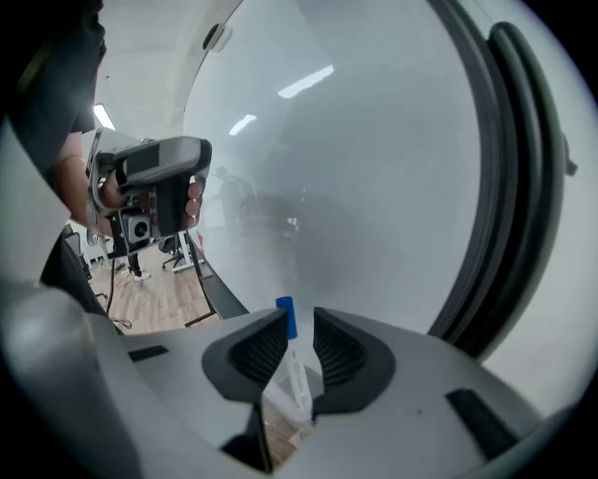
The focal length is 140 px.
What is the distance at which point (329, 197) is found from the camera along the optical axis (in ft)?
0.351

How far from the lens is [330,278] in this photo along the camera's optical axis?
5.09 inches

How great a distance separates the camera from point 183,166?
0.274 ft

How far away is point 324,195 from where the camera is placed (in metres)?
0.109

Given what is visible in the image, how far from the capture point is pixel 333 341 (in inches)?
2.88

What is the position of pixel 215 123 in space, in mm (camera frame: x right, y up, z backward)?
(-169, 228, -212)

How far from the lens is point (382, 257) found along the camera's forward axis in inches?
3.57

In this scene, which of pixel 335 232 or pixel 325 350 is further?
pixel 335 232

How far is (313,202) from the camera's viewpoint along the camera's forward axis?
0.389ft

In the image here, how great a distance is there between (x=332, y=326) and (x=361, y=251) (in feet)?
0.188

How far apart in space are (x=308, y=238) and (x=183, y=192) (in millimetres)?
138

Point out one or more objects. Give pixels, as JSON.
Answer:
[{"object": "whiteboard marker", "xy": [293, 364]}]

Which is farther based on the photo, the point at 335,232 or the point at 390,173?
the point at 335,232

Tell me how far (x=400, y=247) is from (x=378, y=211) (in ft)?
0.090

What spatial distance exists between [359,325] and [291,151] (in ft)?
0.474

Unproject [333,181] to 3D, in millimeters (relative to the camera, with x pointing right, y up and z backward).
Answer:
(25, 43, -100)

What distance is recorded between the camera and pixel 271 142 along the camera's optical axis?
130 millimetres
